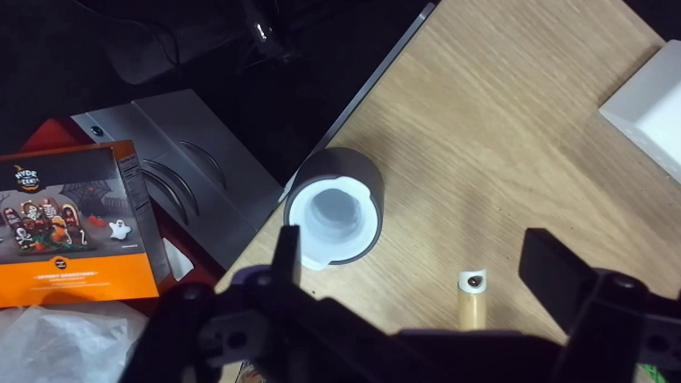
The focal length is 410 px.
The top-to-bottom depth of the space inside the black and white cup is 2.6 inches.
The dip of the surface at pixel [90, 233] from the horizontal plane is 2°.
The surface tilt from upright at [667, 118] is 84°.
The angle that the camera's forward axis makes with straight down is 20°.
